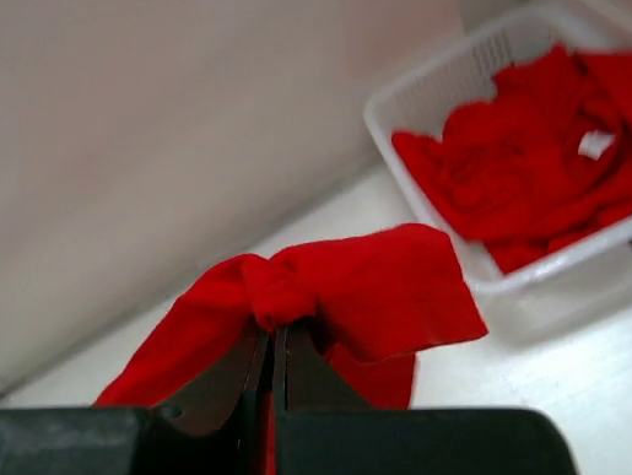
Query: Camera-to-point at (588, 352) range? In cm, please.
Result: Maybe 49.3 cm.
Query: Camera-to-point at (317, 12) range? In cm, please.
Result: Maybe 58.2 cm.
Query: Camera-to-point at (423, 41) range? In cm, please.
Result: Maybe 65.3 cm.
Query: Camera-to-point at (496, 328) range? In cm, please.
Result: Maybe 54.7 cm.
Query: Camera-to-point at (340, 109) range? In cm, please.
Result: Maybe 69.4 cm.
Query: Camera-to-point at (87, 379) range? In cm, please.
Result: Maybe 82.0 cm.
